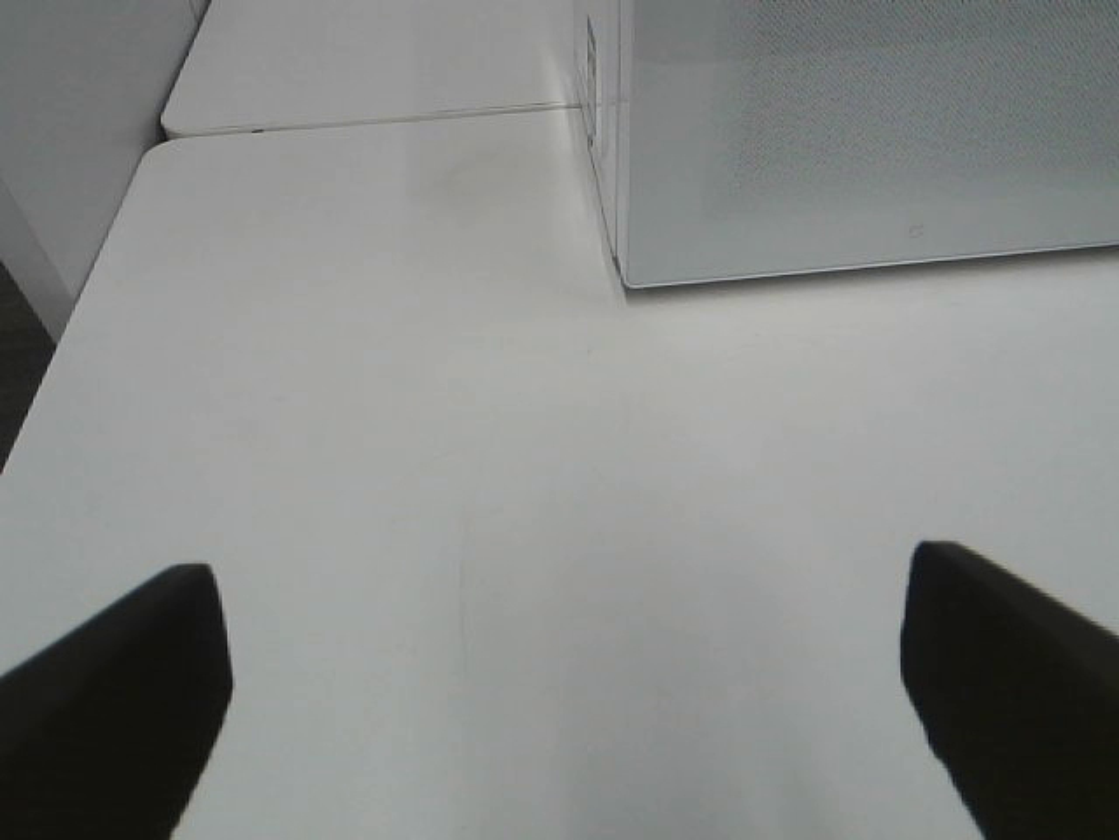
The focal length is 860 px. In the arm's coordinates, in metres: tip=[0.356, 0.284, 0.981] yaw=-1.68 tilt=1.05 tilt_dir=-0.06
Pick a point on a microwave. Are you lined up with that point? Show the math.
Microwave: at (798, 135)
Going straight down, the gripper lands: below the picture
Offset right in the picture ≈ 0.117 m
Offset up in the picture ≈ 0.333 m
Picture right, in the arm's axes = (cos(yaw), sin(yaw)) = (cos(-1.68), sin(-1.68)) = (-0.109, -0.994)
Picture up, in the arm's axes = (-sin(yaw), cos(yaw)) = (0.994, -0.109)
Move = offset right · picture right + offset up · picture up = 0.117 · (-0.109, -0.994) + 0.333 · (0.994, -0.109) = (0.318, -0.153) m
Goal = tip + move = (0.356, 0.284) + (0.318, -0.153) = (0.674, 0.131) m
Length of the move = √(0.318² + (-0.153)²) = 0.353 m
Lined up (within 0.02 m)? 0.353 ≥ 0.02, so no
